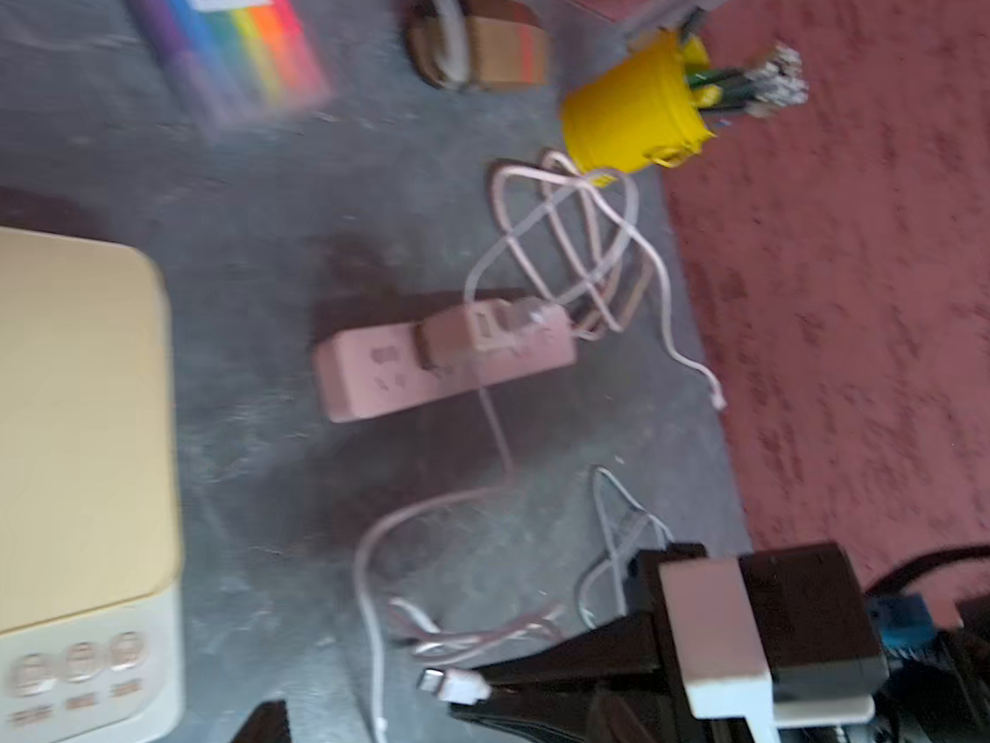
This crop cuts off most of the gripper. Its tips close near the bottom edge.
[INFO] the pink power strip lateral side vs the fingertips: left
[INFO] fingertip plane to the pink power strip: 9 inches
